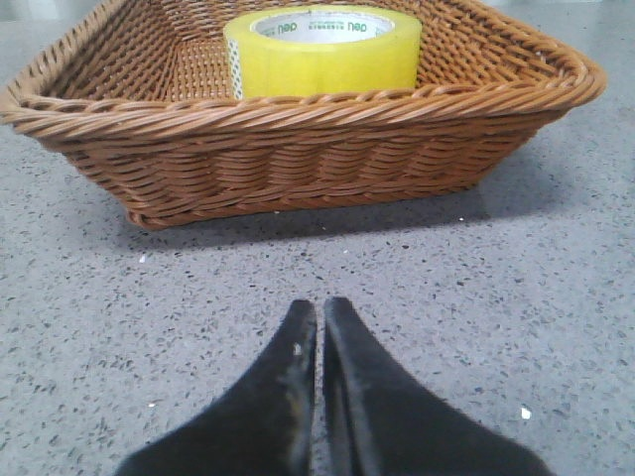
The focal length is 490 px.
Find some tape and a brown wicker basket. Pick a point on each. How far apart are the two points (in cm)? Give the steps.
Tape: pixel (318, 49), depth ≈ 24.2 cm
Brown wicker basket: pixel (387, 141), depth ≈ 19.6 cm
Offset in the image plane ≈ 5.9 cm
Depth offset = 24.2 - 19.6 = 4.6 cm
Straight-line distance = √(offset in the image plane² + depth offset²) = √(5.9² + 4.6²) = 7.5 cm
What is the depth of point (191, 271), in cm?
20.4
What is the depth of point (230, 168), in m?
0.20
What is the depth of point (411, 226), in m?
0.23
